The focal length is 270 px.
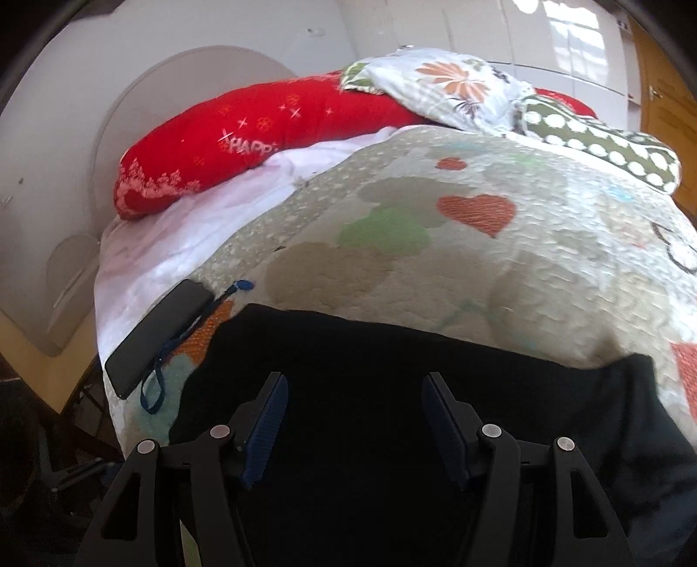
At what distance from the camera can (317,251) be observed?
0.27 meters

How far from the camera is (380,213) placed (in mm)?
295

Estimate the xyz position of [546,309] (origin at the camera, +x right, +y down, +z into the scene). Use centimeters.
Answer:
(14.7, 0.0, 16.3)

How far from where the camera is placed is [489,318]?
0.568 feet

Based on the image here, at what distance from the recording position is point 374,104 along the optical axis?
510 mm

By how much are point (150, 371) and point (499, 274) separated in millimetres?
339

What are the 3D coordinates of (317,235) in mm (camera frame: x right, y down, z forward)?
(-37, -84, 296)

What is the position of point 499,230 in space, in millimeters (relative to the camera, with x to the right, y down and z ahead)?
(149, -79, 232)

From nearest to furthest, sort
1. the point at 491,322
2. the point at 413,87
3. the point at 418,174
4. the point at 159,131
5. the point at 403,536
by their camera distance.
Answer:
the point at 403,536 < the point at 491,322 < the point at 418,174 < the point at 413,87 < the point at 159,131

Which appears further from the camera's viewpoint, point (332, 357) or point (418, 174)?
point (418, 174)

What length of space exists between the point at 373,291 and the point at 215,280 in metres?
0.20

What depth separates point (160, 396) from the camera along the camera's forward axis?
18.7cm

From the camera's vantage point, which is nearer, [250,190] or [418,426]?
[418,426]

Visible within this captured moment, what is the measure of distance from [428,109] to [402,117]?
0.303 feet

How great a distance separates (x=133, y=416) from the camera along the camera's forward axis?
180 mm

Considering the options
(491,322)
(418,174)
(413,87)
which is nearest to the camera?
(491,322)

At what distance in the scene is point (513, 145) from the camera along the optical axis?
36.4 cm

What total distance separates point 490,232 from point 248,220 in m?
0.33

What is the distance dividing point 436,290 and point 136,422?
295 mm

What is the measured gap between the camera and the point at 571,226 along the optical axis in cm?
21.2

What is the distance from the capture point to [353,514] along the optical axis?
0.334ft

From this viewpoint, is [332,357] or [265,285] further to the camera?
[265,285]

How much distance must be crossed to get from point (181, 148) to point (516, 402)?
0.81 metres
